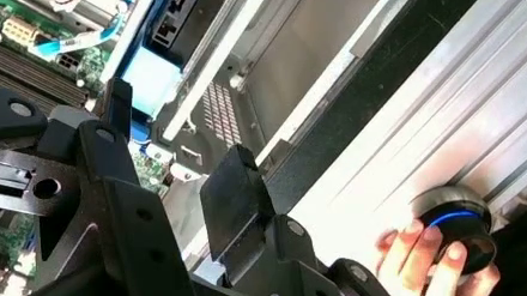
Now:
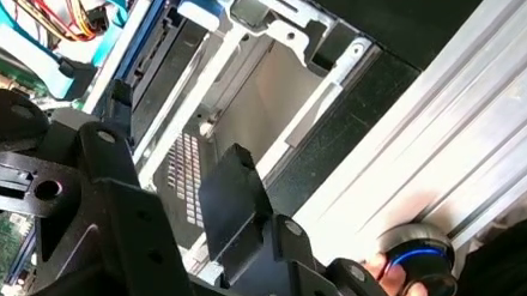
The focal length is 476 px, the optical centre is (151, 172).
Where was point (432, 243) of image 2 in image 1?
[469, 206]
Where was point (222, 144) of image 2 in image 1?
[256, 94]
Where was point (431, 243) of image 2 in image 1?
[467, 206]
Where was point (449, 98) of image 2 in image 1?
[492, 48]
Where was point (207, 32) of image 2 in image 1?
out of view
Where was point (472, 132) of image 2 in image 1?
[515, 85]
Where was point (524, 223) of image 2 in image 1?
out of view
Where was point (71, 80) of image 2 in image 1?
out of view
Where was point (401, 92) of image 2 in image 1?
out of view
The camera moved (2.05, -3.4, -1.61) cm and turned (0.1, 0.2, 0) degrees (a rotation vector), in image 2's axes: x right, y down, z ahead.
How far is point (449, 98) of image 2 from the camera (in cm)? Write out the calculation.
In image 1: (492, 48)
Lens distortion: too large to triangulate
Estimated depth ≈ 36.5 cm
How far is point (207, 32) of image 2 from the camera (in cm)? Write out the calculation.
In image 1: out of view, so can't triangulate
Estimated depth ≈ 19.3 cm
